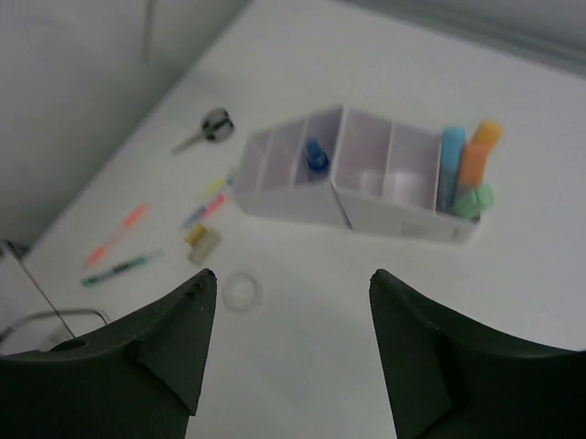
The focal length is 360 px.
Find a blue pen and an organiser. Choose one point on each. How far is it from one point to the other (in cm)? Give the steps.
Blue pen: at (454, 134), depth ~ 36.4 cm
Organiser: at (379, 187), depth ~ 36.4 cm
Offset in the image plane ~ 9.3 cm
Depth offset = 36.4 - 36.4 = 0.0 cm
Distance = sqrt(offset in the image plane**2 + depth offset**2) = sqrt(9.3**2 + 0.0**2) = 9.3 cm
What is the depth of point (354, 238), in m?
0.464
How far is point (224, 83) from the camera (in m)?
0.629
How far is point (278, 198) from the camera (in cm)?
42.0
